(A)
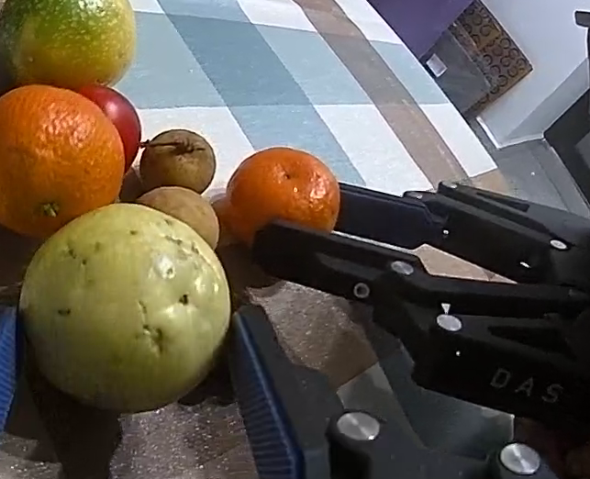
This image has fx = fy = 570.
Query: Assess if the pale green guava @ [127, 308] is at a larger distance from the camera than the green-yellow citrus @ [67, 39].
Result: nope
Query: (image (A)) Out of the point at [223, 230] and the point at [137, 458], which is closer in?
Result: the point at [137, 458]
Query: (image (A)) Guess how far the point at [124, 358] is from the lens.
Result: 4.0 inches
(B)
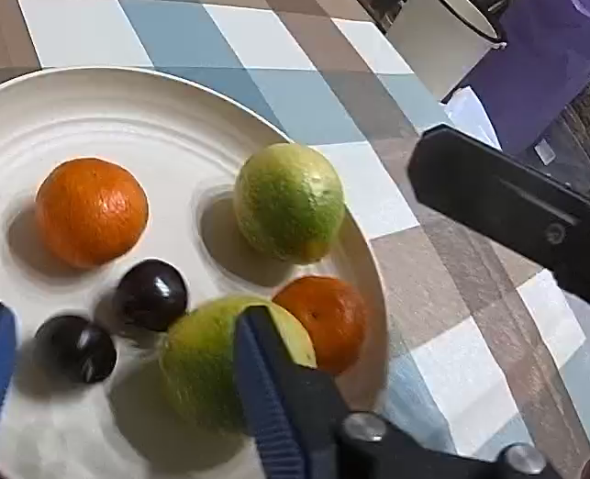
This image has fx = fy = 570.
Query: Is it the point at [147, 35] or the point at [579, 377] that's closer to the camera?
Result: the point at [147, 35]
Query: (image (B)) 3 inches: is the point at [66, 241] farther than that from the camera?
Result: yep
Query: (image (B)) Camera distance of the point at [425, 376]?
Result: 10.9 inches
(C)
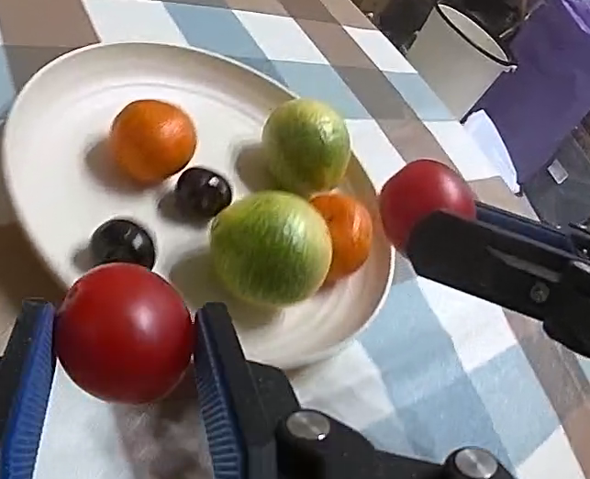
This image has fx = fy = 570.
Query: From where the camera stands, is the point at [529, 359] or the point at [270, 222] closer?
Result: the point at [270, 222]
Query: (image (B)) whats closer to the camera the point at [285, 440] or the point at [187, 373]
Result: the point at [285, 440]
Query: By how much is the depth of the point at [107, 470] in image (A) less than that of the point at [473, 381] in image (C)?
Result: 6.8 inches
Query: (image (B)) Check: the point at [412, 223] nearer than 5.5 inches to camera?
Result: nope
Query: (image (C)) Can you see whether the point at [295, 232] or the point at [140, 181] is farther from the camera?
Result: the point at [140, 181]
